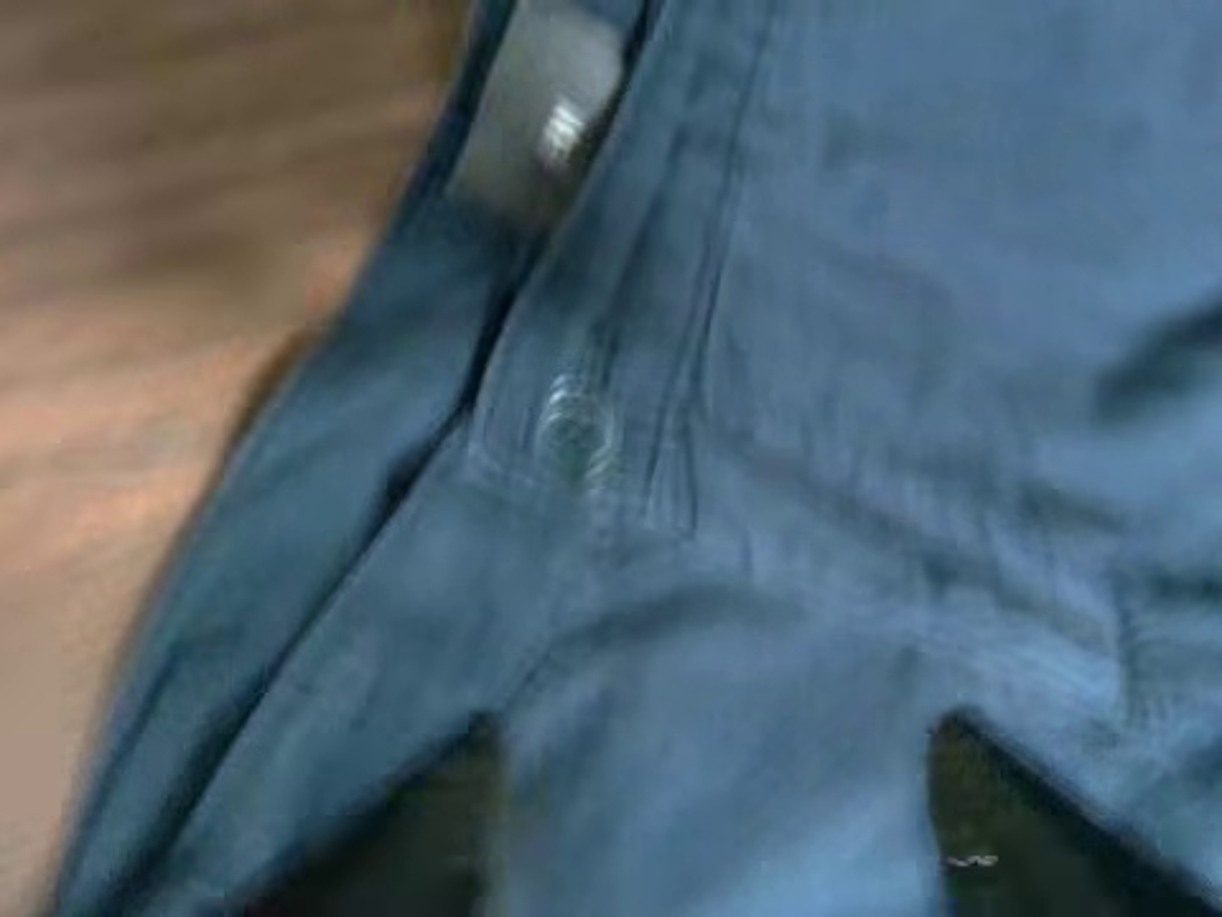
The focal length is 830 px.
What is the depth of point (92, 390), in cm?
14.4
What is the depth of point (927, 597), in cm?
20.5
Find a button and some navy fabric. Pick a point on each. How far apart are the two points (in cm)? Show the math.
Button: at (579, 444), depth ≈ 17.2 cm
Navy fabric: at (1022, 289), depth ≈ 19.6 cm
Gap across the image ≈ 10.8 cm
Depth gap = 19.6 − 17.2 = 2.4 cm
Straight-line distance = √(gap across the image² + depth gap²) = √(10.8² + 2.4²) = 11.1 cm
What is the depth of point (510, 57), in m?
0.153
